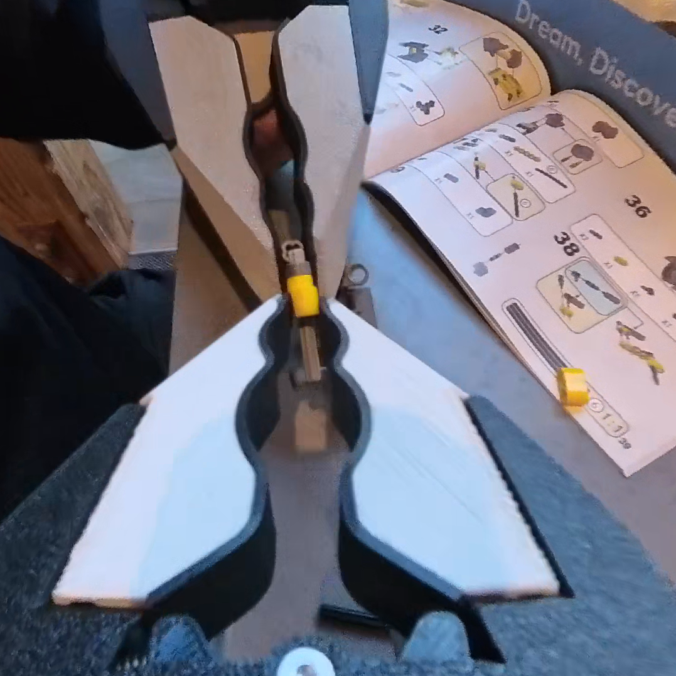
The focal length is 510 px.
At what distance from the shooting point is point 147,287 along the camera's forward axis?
1.397 ft

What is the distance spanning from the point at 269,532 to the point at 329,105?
13.3cm

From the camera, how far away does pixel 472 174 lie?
256 mm

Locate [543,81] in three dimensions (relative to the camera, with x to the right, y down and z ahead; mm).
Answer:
(114, -144, 298)

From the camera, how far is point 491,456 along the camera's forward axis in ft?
0.280

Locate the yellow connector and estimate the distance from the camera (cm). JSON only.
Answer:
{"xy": [303, 297], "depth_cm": 14.4}

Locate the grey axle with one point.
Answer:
(311, 355)

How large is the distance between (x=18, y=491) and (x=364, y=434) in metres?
0.151

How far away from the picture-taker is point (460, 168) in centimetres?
25.8

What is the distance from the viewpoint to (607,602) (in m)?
0.064

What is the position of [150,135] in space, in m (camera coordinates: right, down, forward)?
(-0.108, -0.114, 0.285)

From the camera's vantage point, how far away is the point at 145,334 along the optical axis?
1.219ft

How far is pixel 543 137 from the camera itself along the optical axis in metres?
0.266

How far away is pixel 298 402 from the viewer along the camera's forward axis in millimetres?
209
